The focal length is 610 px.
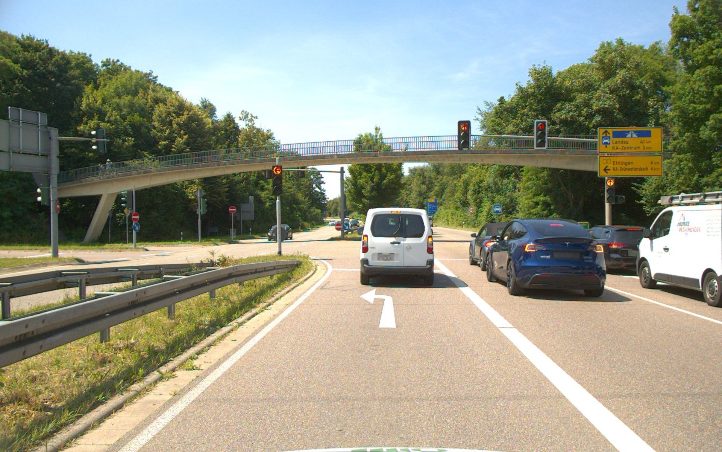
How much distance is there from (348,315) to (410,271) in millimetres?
4421

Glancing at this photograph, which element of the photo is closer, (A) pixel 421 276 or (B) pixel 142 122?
(A) pixel 421 276

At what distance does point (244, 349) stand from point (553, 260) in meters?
7.17

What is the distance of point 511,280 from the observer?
13150 millimetres

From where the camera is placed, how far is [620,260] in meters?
18.2

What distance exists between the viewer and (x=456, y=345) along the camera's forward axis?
755 centimetres

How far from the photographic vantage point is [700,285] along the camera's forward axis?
12.2m

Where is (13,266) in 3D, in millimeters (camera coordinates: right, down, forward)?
(-13665, 1621, 23466)

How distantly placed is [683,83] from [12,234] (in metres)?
52.6

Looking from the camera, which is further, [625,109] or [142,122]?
[142,122]

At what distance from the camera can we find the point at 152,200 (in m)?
61.1

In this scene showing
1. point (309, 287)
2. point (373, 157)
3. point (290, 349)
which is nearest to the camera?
point (290, 349)

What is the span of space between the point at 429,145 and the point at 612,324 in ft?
116

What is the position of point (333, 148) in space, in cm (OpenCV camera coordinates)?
(-258, -540, 4647)

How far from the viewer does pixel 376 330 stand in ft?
28.1

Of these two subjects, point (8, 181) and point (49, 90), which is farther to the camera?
point (49, 90)

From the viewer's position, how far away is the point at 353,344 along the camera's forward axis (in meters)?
7.63

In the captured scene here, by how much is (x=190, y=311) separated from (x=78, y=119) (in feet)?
189

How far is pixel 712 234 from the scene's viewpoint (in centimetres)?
1180

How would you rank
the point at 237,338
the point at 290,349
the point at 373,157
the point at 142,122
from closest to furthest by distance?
1. the point at 290,349
2. the point at 237,338
3. the point at 373,157
4. the point at 142,122

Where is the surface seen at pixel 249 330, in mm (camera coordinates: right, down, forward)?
(-1631, 1437, 8473)

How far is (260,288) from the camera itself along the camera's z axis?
1246cm

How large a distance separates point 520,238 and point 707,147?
24015mm
